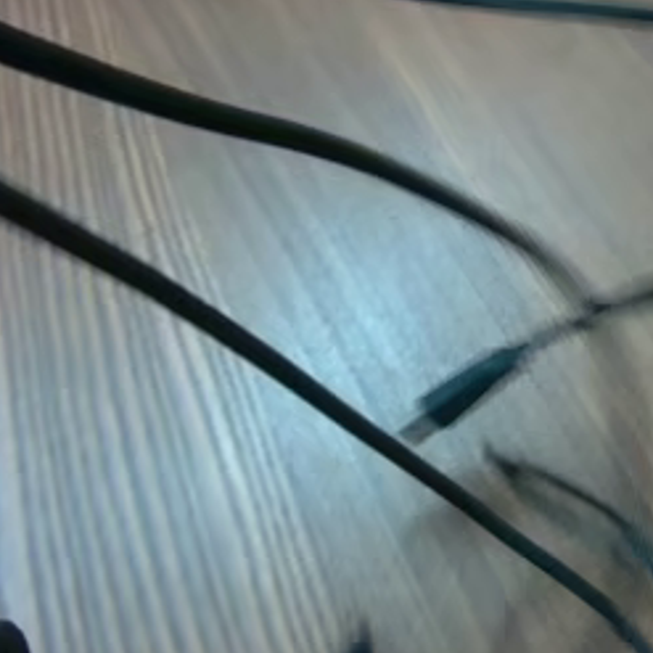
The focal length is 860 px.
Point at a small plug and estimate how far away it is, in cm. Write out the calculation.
Location: (448, 400)
Edges: (402, 437), (524, 345)
Span in the image = √((524 - 402)² + (437 - 345)²) = 153 px
Physical span ≈ 6.5 cm
Distance = focal length · physical span / span in the image = 860 · 6.5 / 153 = 36.5 cm
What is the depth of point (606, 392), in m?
0.349
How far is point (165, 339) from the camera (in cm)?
35.0
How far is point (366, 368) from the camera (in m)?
0.349
